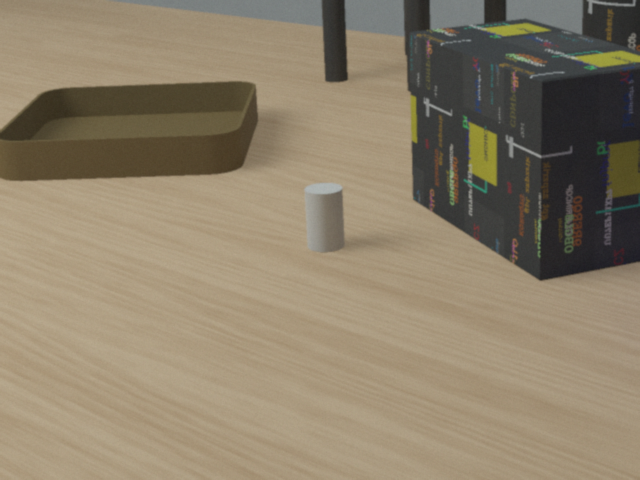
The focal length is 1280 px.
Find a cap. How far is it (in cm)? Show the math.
Pixel: (324, 217)
Endpoints: (323, 183), (326, 251)
Size in pixels = √((326 - 323)² + (251 - 183)²) = 68 px
True size ≈ 3.1 cm
Distance from the camera = focal length × true size / size in pixels = 1280 × 3.1 / 68 = 58.4 cm
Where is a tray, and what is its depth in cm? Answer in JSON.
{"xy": [131, 120], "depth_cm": 81.9}
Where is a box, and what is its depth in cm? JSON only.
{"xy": [529, 142], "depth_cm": 52.1}
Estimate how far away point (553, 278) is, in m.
0.535
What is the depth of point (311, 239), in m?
0.579
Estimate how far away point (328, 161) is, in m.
0.719
